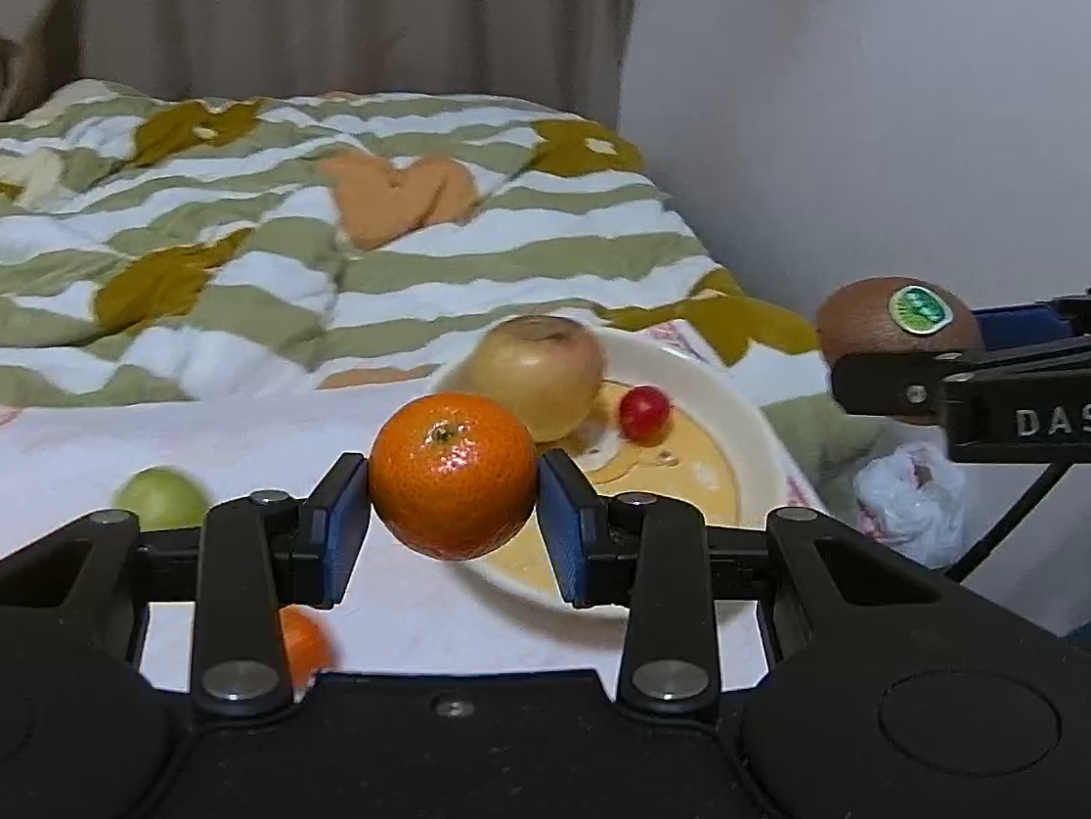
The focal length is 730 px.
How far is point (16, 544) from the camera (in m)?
0.317
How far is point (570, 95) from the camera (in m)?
1.552
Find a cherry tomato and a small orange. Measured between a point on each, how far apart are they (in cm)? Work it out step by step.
Cherry tomato: pixel (642, 410), depth ~ 40.0 cm
Small orange: pixel (453, 463), depth ~ 13.9 cm
Gap across the image ~ 10.9 cm
Depth gap = 40.0 - 13.9 = 26.1 cm
Total distance = sqrt(gap across the image**2 + depth gap**2) = sqrt(10.9**2 + 26.1**2) = 28.3 cm
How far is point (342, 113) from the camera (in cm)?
125.4
